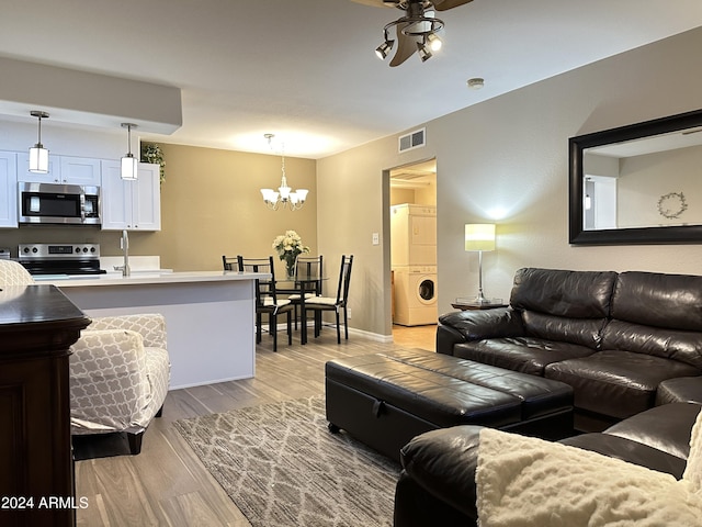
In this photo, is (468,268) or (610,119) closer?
(610,119)

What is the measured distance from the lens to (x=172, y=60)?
3473mm

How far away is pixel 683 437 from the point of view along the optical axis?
1561 millimetres

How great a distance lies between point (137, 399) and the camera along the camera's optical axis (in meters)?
2.45

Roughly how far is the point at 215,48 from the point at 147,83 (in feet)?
3.33

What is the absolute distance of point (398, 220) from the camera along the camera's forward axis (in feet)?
24.4

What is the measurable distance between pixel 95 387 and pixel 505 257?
3445mm

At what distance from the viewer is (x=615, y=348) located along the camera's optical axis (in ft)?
10.1

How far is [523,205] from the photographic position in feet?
13.9

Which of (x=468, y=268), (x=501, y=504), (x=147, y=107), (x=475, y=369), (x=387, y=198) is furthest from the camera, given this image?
(x=387, y=198)

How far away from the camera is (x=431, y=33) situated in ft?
7.50

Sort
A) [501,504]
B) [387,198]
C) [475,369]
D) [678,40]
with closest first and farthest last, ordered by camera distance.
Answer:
[501,504], [475,369], [678,40], [387,198]

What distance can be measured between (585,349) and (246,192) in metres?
4.95

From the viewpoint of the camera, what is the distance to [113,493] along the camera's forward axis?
221cm

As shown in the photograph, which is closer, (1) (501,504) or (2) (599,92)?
(1) (501,504)

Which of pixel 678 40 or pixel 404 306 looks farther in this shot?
pixel 404 306

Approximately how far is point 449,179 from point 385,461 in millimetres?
3262

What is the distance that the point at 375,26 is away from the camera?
299cm

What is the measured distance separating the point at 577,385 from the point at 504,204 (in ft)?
7.10

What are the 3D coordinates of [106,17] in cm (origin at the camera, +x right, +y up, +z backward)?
(-143, 145, -281)

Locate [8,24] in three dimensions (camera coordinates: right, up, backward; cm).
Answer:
(-208, 145, -291)

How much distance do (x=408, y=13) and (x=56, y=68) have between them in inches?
113

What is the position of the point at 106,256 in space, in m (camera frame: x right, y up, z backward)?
(-2.94, 0.09, -5.78)
